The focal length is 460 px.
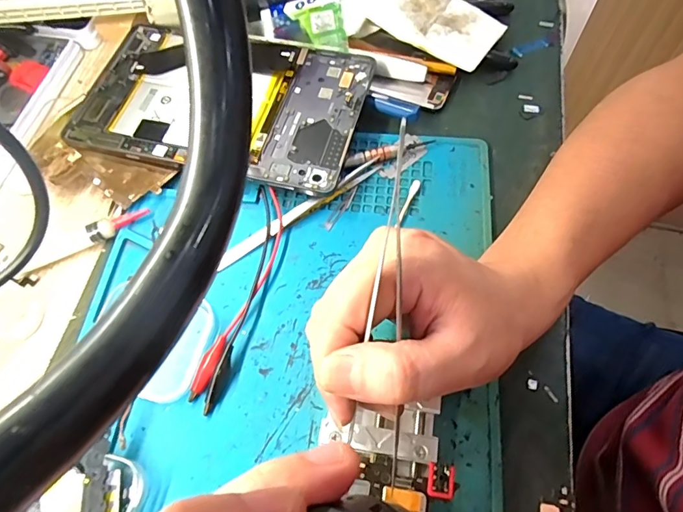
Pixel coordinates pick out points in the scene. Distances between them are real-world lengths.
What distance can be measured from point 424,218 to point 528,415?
135 millimetres

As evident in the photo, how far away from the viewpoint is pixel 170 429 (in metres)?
0.255

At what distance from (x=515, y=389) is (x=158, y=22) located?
1.266 ft

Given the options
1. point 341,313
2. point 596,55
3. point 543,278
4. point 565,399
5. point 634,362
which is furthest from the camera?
point 596,55

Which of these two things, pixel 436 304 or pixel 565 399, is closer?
pixel 436 304

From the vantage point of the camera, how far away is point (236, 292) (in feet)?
0.955

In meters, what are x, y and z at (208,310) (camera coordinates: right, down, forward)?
(-0.083, 0.034, 0.287)

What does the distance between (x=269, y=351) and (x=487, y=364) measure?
13.6 cm

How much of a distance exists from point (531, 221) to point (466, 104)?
0.140m

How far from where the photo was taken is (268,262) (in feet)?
0.973

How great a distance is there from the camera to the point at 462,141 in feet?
1.096

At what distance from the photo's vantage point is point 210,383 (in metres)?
0.260

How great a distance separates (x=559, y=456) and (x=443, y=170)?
0.626 ft

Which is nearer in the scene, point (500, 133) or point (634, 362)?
point (500, 133)

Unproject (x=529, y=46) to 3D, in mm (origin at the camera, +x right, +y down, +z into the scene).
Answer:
(155, -173, 377)

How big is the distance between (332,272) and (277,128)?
0.376 feet

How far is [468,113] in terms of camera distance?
1.147 ft

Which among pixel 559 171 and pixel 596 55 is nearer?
pixel 559 171

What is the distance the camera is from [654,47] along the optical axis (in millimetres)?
895

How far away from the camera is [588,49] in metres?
1.348

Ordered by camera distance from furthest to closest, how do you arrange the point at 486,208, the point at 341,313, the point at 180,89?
the point at 180,89
the point at 486,208
the point at 341,313

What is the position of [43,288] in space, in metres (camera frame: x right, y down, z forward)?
(-0.196, 0.021, 0.301)

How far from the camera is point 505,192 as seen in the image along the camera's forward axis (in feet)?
1.042
